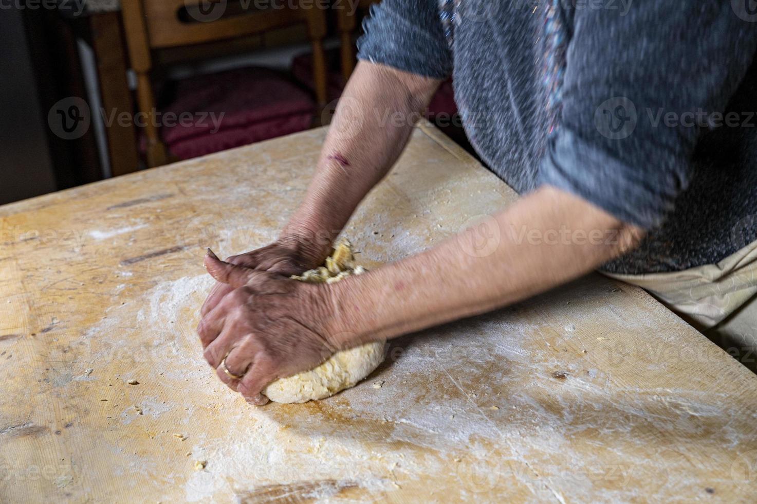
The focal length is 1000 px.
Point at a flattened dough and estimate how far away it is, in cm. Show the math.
Position in the image: (342, 360)
Edge pixels: (318, 398), (349, 243)
Size in pixels = √((349 − 318)² + (398 − 243)²) = 158 px
True size ≈ 18.5 cm
Distance = focal length × true size ÷ size in pixels = 1000 × 18.5 ÷ 158 = 117.1 cm
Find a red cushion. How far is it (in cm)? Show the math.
Position in the image: (239, 110)
Edge pixels: (161, 128), (309, 97)
Size in pixels = √((309 − 161)² + (128 − 97)²) = 151 px
True size ≈ 32.3 cm
Distance = focal length × true size ÷ size in pixels = 1000 × 32.3 ÷ 151 = 213.9 cm
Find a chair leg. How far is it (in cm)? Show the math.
Position in the image: (150, 123)
Edge pixels: (142, 72), (158, 165)
Size in pixels = √((158 − 142)² + (165 − 72)²) = 94 px
True size ≈ 19.3 cm
Distance = focal length × true size ÷ size in pixels = 1000 × 19.3 ÷ 94 = 205.3 cm
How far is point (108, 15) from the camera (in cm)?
195.5
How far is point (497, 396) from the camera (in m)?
1.165
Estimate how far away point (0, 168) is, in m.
1.962
